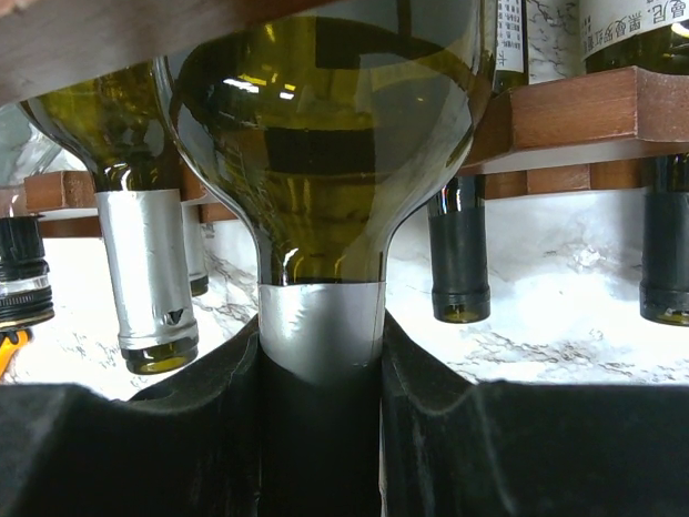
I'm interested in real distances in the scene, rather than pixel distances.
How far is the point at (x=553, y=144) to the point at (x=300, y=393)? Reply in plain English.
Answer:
They're about 8.1cm apart.
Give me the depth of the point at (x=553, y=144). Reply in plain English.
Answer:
9.9cm or so.
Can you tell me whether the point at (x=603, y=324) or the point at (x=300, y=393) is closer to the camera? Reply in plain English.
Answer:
Looks like the point at (x=300, y=393).
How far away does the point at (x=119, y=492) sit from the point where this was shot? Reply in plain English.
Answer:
About 4.8cm.
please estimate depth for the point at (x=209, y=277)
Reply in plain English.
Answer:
The depth is 33.7cm.
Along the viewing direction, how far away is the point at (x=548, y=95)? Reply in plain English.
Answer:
The point at (x=548, y=95) sits about 9.8cm away.
